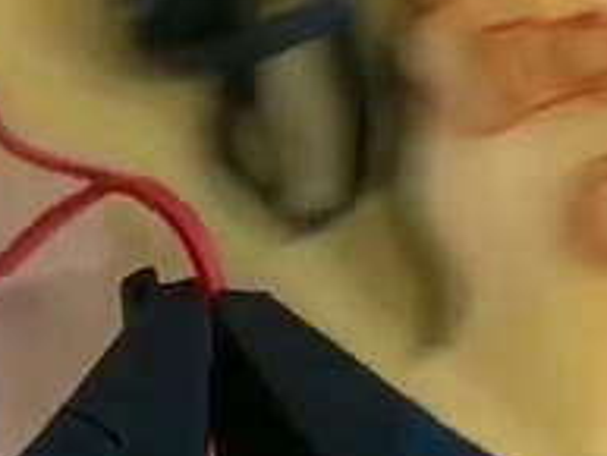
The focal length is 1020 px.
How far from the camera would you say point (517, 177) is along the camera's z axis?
1.074ft

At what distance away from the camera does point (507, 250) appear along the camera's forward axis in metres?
0.320

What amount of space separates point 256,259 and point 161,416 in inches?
8.78

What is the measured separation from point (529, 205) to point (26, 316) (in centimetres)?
15.4

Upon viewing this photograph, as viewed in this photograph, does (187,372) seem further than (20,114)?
No

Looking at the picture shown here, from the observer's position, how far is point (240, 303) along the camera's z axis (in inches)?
3.92

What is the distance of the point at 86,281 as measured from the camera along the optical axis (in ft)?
0.912

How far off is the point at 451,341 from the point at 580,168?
72mm

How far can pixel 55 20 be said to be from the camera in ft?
0.967

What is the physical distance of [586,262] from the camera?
1.078 ft

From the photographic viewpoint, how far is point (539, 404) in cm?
31.3

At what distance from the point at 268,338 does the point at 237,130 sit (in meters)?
0.217

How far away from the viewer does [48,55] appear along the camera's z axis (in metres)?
0.292

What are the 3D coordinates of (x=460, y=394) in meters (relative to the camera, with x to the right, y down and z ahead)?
(0.042, 0.046, 0.306)

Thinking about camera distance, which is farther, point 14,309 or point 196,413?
point 14,309

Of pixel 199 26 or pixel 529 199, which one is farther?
pixel 529 199

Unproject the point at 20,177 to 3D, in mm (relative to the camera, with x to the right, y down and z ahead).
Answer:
(-79, -14, 279)

